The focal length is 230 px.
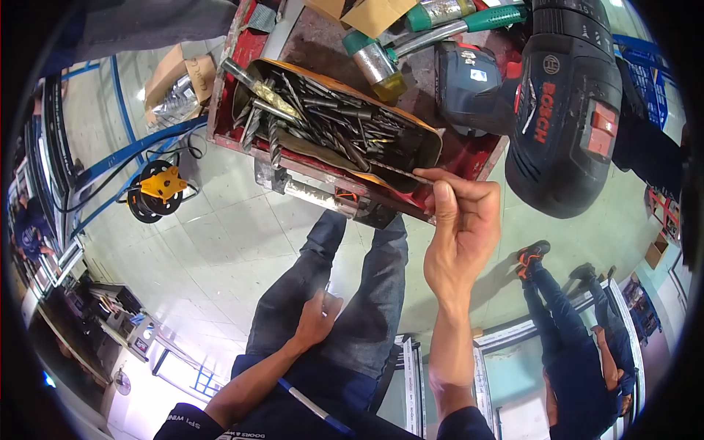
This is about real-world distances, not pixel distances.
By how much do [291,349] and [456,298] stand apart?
0.335m

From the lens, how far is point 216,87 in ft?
0.647

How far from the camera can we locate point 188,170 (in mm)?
1003

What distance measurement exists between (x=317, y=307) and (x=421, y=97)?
0.413m

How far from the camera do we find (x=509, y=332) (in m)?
1.428

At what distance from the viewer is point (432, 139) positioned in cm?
27.1

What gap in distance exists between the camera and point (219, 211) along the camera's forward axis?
44.71 inches

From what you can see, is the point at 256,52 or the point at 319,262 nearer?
the point at 256,52

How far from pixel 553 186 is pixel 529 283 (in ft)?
5.056

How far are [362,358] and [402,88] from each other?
49.7 centimetres

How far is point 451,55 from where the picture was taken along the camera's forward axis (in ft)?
0.597

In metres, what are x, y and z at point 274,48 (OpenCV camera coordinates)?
(-0.103, -0.213, 0.219)

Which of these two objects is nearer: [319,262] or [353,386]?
[353,386]

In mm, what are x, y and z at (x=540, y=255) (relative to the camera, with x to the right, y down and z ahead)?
(1167, 257, 1039)

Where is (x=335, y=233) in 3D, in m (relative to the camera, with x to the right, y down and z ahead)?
(-0.068, 0.069, 0.825)

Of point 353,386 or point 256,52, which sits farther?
point 353,386

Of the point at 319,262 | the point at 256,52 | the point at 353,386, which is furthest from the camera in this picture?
the point at 319,262

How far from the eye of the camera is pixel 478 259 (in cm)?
17.2

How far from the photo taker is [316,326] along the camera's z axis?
40.0 centimetres

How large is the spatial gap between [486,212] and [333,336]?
0.426 metres

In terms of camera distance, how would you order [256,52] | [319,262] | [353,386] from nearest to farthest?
[256,52], [353,386], [319,262]

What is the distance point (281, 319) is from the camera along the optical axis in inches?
18.03

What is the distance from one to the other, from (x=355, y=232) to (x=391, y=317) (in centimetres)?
69.0
